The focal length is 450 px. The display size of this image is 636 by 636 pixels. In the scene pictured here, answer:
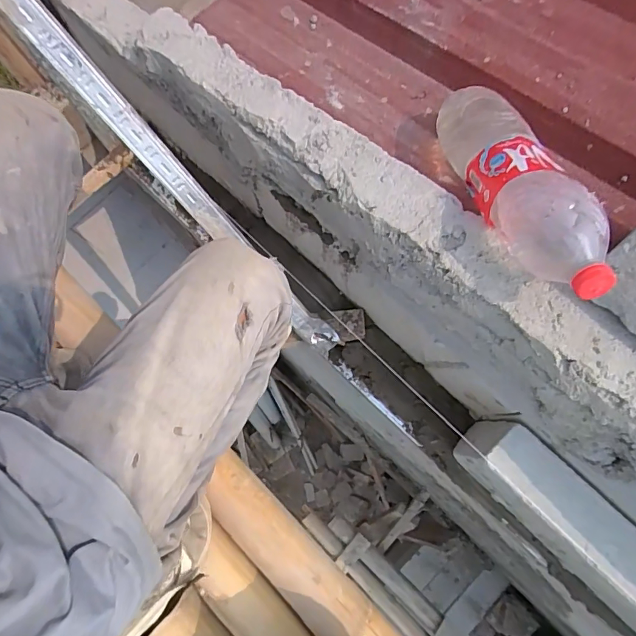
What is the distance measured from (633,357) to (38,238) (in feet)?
1.942

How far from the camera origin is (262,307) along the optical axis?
0.477 meters

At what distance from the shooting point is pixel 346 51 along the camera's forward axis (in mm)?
676

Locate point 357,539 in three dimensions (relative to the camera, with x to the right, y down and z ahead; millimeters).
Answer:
(172, 970, 1973)

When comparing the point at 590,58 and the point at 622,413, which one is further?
the point at 590,58

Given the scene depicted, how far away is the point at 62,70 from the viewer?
0.472 meters

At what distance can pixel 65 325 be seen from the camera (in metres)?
0.714

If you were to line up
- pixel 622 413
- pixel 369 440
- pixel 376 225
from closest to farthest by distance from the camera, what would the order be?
pixel 622 413 → pixel 376 225 → pixel 369 440

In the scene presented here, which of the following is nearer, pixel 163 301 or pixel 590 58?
pixel 163 301

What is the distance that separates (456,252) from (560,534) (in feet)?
1.283

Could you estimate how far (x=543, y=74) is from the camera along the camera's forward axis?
625 millimetres

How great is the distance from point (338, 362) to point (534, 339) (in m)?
0.449

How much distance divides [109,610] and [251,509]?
316 mm

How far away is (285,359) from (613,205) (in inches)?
84.90

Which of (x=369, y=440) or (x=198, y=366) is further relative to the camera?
(x=369, y=440)

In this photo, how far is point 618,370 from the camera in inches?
16.60

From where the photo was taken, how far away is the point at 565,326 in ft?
1.456

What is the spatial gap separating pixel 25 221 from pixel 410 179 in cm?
40.7

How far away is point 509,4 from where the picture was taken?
67.7cm

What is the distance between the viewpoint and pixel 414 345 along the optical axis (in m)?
0.757

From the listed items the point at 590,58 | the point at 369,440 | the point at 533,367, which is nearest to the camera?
the point at 533,367

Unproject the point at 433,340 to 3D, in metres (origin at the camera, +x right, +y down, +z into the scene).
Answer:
(0.165, 0.032, 0.645)

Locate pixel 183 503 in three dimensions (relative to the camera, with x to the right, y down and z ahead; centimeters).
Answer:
(-15.2, 21.0, 50.8)
